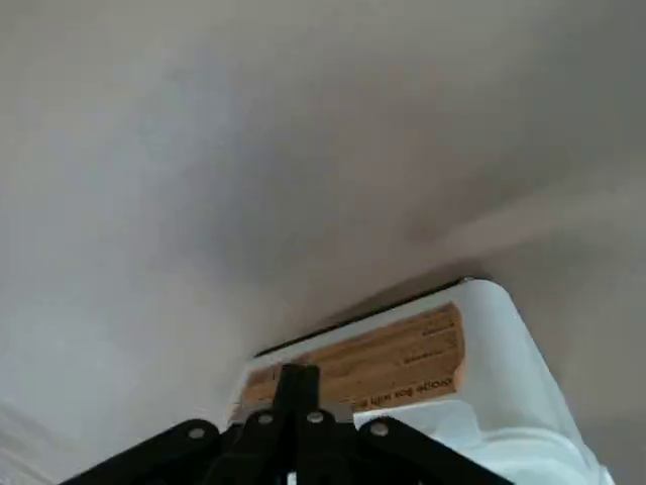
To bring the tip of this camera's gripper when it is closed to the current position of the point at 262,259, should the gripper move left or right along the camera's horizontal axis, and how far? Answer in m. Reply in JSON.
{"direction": "left", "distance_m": 0.031}

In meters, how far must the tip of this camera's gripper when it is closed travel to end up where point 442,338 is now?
0.079

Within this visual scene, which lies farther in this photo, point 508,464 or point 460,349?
point 460,349

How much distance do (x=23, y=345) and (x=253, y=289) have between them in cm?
25.0

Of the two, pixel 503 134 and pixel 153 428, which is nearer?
pixel 503 134

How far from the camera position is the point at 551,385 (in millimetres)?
192

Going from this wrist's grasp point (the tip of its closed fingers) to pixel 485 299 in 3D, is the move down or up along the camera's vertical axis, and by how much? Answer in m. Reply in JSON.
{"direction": "up", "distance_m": 0.025}

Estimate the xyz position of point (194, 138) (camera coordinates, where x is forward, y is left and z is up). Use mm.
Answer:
(213, 71, 58)

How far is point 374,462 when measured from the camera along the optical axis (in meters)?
0.098

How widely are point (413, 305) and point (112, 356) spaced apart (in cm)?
26.8

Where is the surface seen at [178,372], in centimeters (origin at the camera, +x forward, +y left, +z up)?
(33.9, 12.7, -11.2)

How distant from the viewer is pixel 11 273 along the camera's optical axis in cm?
30.2

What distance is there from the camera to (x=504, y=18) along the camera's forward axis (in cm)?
16.0

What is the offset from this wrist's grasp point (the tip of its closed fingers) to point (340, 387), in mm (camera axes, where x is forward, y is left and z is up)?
(51, -17, -21)

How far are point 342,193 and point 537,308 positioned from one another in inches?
5.55

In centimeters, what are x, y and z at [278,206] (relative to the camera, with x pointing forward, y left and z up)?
(22.9, 2.7, 2.2)

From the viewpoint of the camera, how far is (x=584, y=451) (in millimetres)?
146

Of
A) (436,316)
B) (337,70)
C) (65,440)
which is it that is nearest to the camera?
(337,70)

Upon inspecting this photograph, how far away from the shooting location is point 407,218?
220 millimetres

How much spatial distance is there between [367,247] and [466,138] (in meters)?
0.082

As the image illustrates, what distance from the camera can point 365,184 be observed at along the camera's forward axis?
0.212 metres

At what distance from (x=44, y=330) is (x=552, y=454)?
14.96 inches

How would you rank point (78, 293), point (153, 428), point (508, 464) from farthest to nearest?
point (153, 428)
point (78, 293)
point (508, 464)

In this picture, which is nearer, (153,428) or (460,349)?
(460,349)

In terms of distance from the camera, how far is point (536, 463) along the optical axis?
135 mm

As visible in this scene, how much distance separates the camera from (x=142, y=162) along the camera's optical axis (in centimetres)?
22.7

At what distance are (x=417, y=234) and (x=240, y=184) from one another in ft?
0.346
